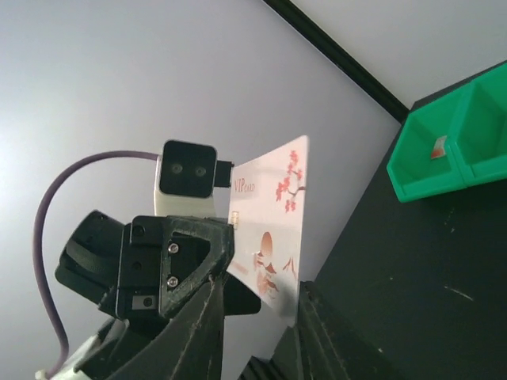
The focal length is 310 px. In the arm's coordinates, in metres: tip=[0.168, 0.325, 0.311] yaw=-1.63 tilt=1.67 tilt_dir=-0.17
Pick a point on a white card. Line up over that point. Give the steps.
White card: pixel (268, 189)
Where the gripper would land: (271, 307)
Error right in the image: about 0.023 m
Error up in the image: about 0.026 m
Image right, in the arm's axes = (cos(yaw), sin(yaw)) = (cos(-1.63), sin(-1.63)) = (-0.059, -0.998)
Image up, in the arm's axes = (-sin(yaw), cos(yaw)) = (0.998, -0.059)
Move = error right * image right + error up * image up = 0.023 * (-0.059, -0.998) + 0.026 * (0.998, -0.059) = (0.025, -0.024) m
Goal = tip + move = (0.168, 0.325) + (0.025, -0.024) = (0.193, 0.301) m
Distance to move = sqrt(0.025^2 + (-0.024)^2) = 0.035 m
Lined up before the move (within 0.02 m)? 0.035 >= 0.02, so no
